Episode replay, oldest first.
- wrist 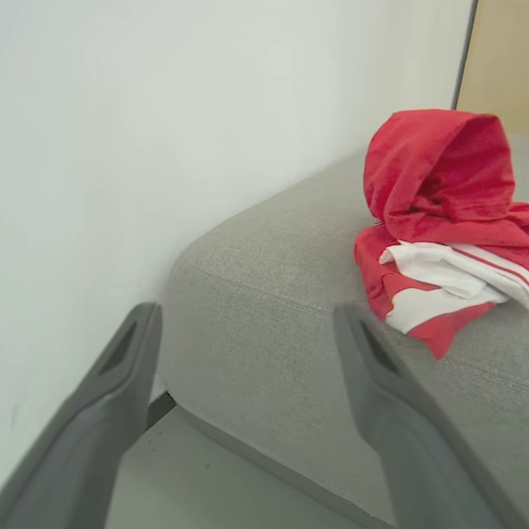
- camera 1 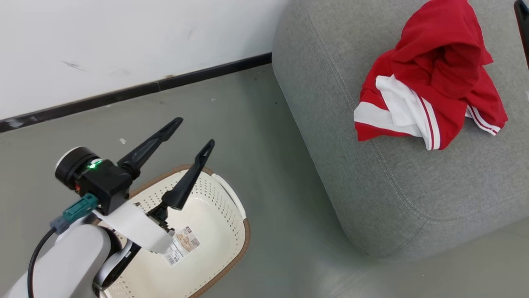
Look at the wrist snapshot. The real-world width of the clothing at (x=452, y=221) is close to 15.7 centimetres.
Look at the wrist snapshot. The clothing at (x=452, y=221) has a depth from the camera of 40.9 centimetres.
